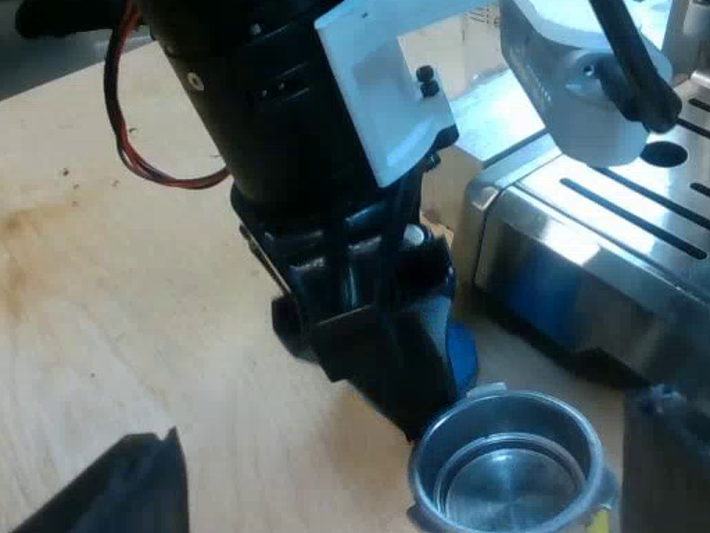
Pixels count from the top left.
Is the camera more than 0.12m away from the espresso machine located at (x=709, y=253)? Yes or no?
yes

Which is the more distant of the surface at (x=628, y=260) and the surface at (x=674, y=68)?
surface at (x=674, y=68)

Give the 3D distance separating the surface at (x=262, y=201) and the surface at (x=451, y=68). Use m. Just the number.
0.311

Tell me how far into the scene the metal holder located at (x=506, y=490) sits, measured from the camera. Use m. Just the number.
0.269

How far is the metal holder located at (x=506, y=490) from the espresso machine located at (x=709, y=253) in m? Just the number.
0.107

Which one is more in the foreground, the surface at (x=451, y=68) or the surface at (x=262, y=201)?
surface at (x=262, y=201)

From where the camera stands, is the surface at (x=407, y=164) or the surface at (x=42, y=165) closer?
surface at (x=407, y=164)

